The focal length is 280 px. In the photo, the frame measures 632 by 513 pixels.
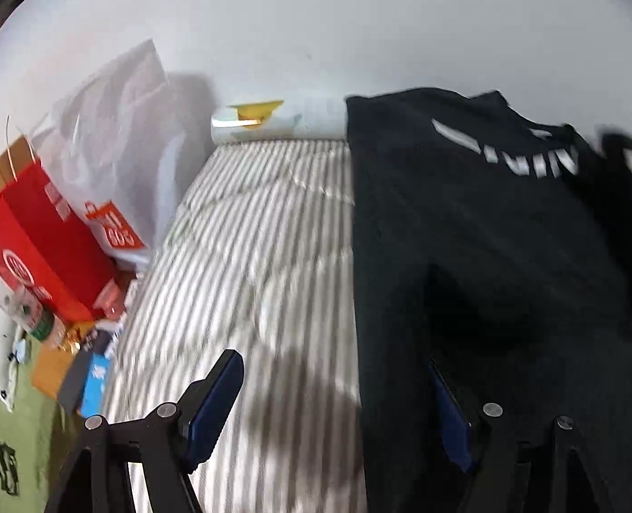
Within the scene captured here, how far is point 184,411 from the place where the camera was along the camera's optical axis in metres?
0.070

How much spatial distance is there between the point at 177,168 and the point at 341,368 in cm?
31.2

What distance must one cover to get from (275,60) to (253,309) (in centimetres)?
30.4

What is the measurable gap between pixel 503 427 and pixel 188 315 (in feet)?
0.601

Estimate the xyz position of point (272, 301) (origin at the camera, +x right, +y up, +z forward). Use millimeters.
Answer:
(-29, -29, 178)

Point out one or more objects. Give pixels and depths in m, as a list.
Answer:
- striped bed [262, 256]: 0.202 m
- roll [280, 119]: 0.292 m

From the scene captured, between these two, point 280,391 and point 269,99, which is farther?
point 269,99

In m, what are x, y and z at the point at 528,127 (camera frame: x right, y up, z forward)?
(0.289, 0.190, 0.271)

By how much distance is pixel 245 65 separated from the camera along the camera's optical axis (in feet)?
0.946

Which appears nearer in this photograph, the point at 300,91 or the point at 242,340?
the point at 242,340

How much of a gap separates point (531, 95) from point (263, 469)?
19.97 inches

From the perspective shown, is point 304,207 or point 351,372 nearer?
point 351,372

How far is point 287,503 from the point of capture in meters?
0.097

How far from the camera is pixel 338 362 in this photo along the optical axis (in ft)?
0.488

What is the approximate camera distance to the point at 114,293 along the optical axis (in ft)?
1.170

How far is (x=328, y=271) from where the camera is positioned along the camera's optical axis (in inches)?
7.54

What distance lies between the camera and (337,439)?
0.120 m

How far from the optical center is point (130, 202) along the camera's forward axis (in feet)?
0.959
